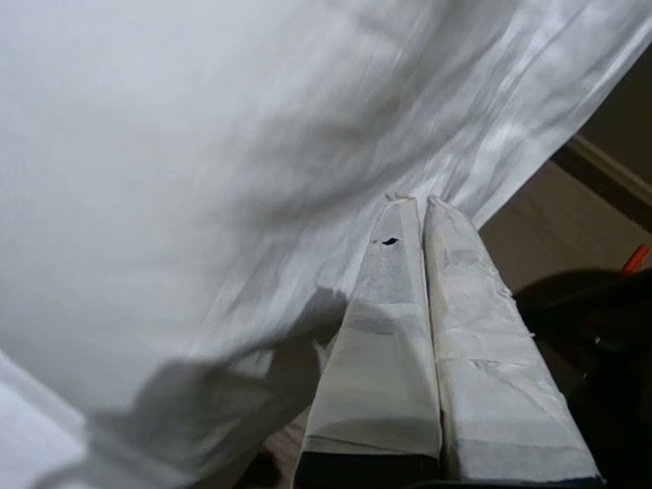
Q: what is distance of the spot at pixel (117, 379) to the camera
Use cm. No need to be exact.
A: 18 cm
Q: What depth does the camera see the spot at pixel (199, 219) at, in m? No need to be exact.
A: 0.16 m
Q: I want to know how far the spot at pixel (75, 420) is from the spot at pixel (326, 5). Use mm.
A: 166 mm
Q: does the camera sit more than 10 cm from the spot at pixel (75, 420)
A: yes
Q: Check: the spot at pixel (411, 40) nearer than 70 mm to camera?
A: no
